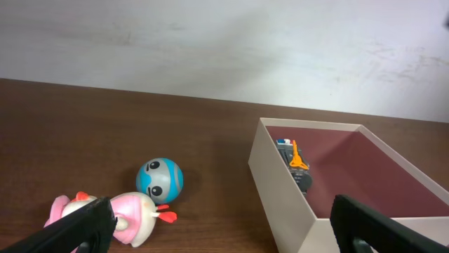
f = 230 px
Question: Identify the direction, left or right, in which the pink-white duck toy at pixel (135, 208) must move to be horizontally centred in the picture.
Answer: right

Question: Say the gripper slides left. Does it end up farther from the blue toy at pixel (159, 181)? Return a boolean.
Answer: False

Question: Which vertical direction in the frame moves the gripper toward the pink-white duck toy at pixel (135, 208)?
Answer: down

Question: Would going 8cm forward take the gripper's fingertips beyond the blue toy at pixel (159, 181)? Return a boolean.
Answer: False

